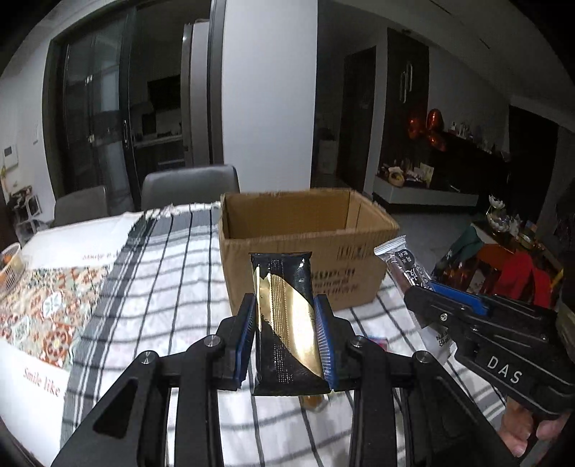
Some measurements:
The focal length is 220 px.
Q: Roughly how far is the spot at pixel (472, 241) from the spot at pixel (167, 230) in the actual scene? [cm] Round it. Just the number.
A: 84
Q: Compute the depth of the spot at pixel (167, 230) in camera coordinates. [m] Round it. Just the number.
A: 0.55
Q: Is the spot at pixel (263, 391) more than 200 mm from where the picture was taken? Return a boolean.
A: False
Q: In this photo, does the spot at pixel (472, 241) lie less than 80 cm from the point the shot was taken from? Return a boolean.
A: True
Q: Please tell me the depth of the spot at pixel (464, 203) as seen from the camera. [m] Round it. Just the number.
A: 2.43
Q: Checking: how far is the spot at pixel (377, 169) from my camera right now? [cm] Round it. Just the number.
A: 241
